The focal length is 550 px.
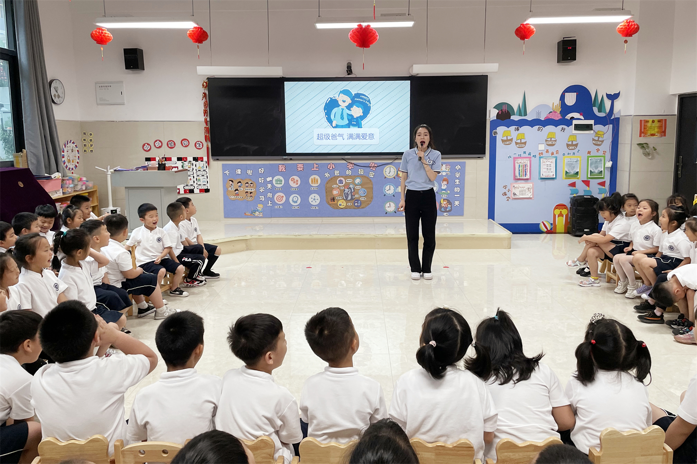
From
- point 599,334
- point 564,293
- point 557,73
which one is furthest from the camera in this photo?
point 557,73

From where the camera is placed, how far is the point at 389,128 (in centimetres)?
774

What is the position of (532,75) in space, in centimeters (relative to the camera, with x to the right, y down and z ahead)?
(254, -216, 761)

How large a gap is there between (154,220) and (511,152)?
202 inches

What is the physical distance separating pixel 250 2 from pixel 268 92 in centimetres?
124

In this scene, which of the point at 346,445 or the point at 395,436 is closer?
the point at 395,436

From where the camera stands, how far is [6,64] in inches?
256

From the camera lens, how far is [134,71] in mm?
7746

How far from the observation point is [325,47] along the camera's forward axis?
7672 millimetres

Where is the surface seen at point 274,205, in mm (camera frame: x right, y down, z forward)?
(-1077, -382, 7996)

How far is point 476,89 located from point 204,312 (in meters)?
5.04

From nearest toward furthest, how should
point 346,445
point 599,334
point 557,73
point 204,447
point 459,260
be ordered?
point 204,447
point 346,445
point 599,334
point 459,260
point 557,73

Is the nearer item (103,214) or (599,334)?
(599,334)

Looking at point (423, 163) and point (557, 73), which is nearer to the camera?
point (423, 163)

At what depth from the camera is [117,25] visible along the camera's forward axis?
20.7 feet

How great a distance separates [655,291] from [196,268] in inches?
150

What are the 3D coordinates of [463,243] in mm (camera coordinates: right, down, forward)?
(1429, 141, 6809)

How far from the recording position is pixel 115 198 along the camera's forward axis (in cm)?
797

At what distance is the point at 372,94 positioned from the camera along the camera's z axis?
768 centimetres

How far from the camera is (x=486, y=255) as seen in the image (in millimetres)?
6438

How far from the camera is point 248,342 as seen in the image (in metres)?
1.96

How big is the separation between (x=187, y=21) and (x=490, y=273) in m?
4.31

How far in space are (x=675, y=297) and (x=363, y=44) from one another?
4.18 meters
